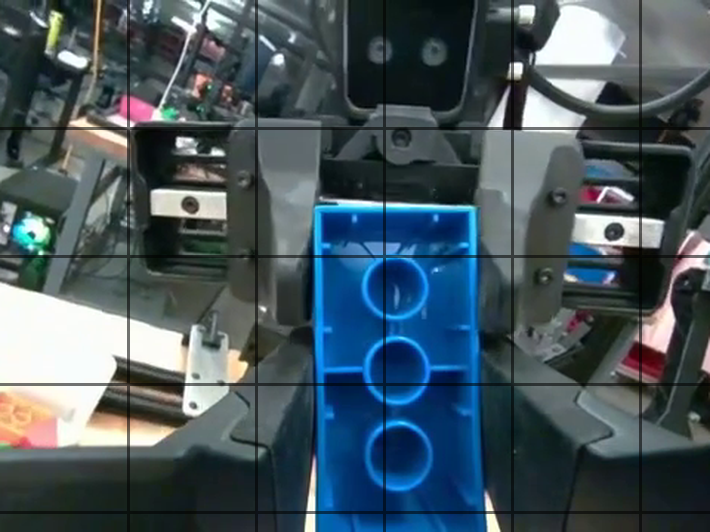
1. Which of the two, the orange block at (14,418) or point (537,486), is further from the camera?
the orange block at (14,418)
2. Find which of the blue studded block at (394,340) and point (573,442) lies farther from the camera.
the blue studded block at (394,340)
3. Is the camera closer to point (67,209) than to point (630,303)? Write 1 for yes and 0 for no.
0
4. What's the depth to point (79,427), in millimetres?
375 mm
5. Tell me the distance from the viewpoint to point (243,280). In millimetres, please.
154 mm
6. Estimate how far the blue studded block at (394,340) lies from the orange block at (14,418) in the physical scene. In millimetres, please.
412 mm
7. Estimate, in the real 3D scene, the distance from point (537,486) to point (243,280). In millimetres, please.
109 mm
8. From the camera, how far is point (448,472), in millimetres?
92 mm
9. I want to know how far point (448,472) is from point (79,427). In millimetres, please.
382 mm
